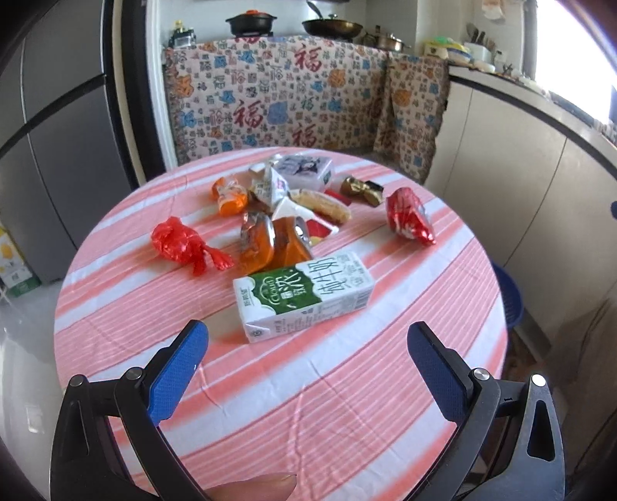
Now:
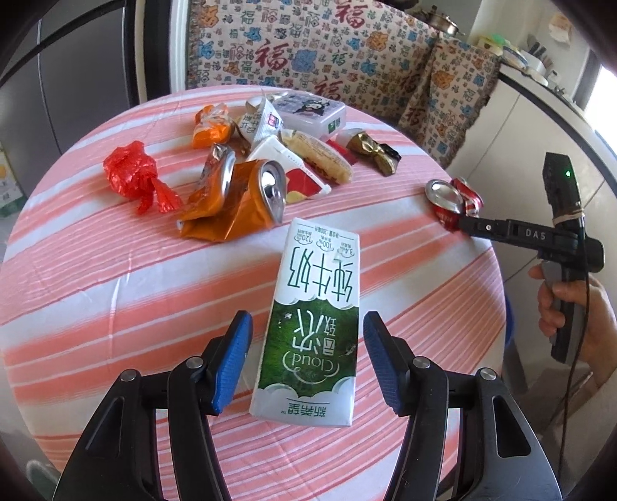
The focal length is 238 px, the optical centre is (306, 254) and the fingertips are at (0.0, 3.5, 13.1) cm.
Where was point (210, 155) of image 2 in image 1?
[242, 220]
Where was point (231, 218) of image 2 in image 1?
[279, 264]
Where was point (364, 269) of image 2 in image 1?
[378, 279]
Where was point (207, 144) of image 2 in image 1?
[234, 211]
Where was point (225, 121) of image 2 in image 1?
[240, 190]
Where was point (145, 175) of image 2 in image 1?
[198, 243]
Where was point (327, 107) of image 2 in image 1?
[318, 164]
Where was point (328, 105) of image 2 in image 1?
[319, 162]
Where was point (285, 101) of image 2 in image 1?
[284, 164]
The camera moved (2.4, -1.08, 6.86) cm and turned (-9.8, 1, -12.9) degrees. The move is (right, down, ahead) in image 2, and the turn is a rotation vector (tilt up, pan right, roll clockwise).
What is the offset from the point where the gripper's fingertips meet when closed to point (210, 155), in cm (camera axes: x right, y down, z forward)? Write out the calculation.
Match in image 1: (242, 220)
Lens distortion: too large to triangulate
Estimated depth ≈ 18.3 cm
Right of the camera ≈ -8.3 cm
Down from the camera ≈ -8.6 cm
From the fingertips = (right, down, depth) - fingertips = (-8.3, -8.6, 18.3) - (0.0, 3.5, 13.1) = (-8.3, -12.1, 5.2) cm
Between the fingers? no
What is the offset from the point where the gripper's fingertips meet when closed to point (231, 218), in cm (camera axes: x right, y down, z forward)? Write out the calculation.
Match in image 1: (279, 264)
Lens distortion: small
With the camera's turn undone = (279, 264) rotated by (9.8, -1, 12.9) degrees = (278, 217)
Disparity in x = 278 - 231 = 47 px
Pixels from centre = 278 - 306 = -28 px
Depth = (focal length × move right - pixels from centre × move ahead) / disparity = (238 × 2.4 - (-28) × 6.86) / 47 = (571.2 - (-192.08)) / 47 = 763.28 / 47 = 16.2 cm
Right of the camera ≈ -5.3 cm
Down from the camera ≈ -2.5 cm
From the fingertips = (right, down, depth) - fingertips = (-5.3, -2.5, 16.2) - (0.0, 3.5, 13.1) = (-5.3, -6.0, 3.1) cm
Between the fingers? no
